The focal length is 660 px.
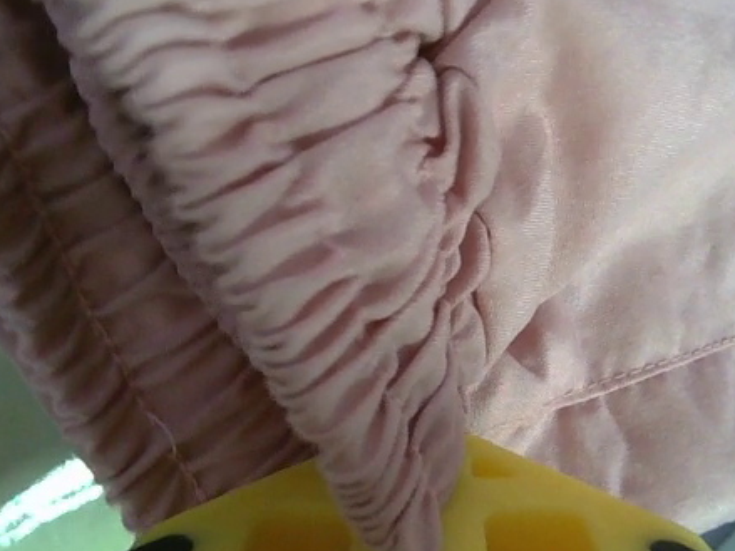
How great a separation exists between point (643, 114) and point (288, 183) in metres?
0.09

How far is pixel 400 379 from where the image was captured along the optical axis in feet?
0.24

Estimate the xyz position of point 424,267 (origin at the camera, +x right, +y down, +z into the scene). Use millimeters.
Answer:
(7, -1, 76)

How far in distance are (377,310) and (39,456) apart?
2.60 inches

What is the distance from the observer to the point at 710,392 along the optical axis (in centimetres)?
18.0

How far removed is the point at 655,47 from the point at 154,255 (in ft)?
0.35

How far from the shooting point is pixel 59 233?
8.3 cm

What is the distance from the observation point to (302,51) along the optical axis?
0.07 metres

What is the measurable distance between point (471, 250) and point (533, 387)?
0.132 feet

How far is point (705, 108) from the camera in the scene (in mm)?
139

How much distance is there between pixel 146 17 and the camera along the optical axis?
6.1 cm

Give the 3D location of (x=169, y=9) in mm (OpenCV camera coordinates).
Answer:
(-19, -26, 64)

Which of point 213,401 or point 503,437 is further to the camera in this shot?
point 503,437

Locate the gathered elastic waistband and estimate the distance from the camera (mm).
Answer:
[379, 374], 70 mm

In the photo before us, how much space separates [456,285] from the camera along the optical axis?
124mm

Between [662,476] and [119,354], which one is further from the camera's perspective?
[662,476]

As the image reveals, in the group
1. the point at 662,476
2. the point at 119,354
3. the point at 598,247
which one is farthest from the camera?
the point at 662,476

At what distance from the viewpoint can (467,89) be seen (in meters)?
0.11
